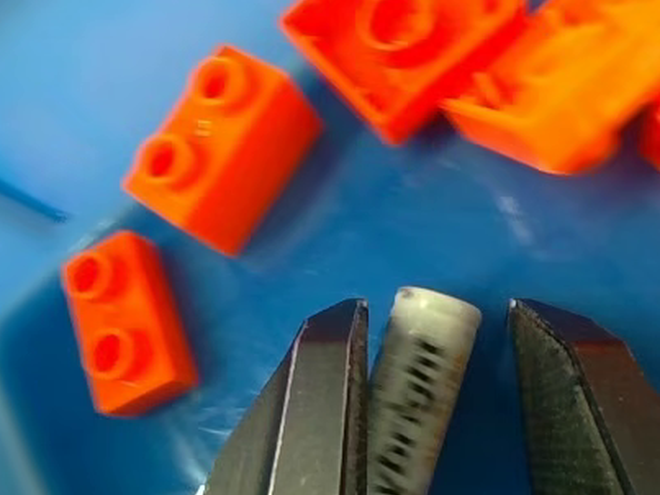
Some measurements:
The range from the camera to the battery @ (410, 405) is 101 mm.
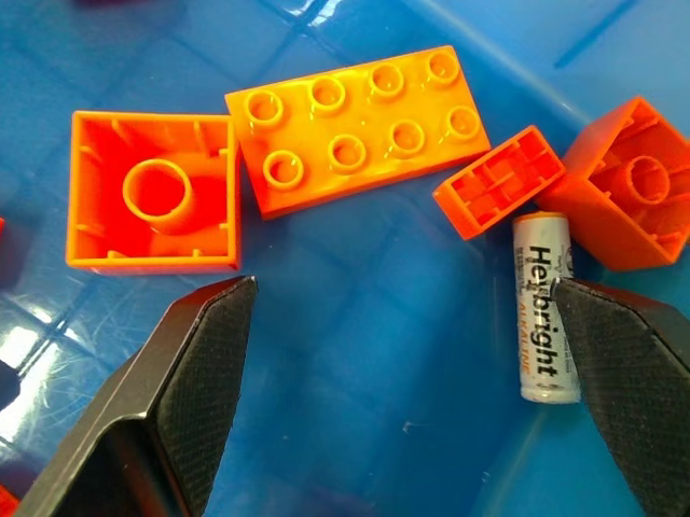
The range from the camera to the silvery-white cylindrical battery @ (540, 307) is 110 mm.
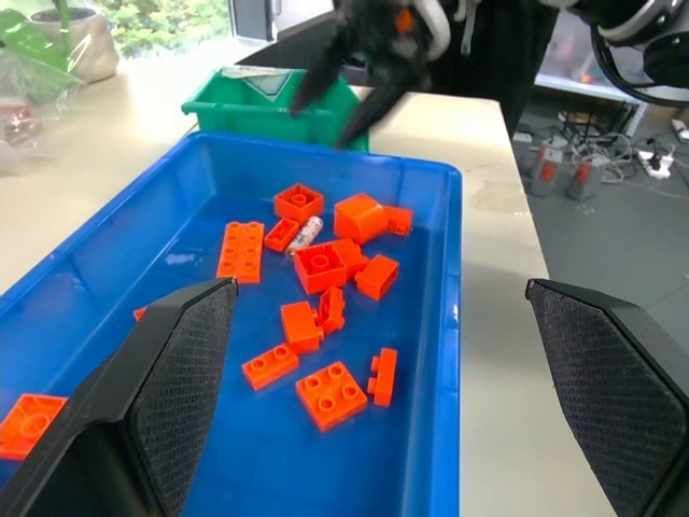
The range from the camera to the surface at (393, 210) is 359 mm.
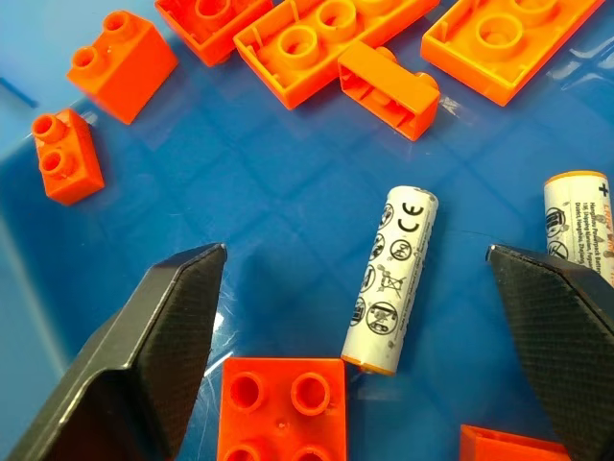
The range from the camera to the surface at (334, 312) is 108 mm.
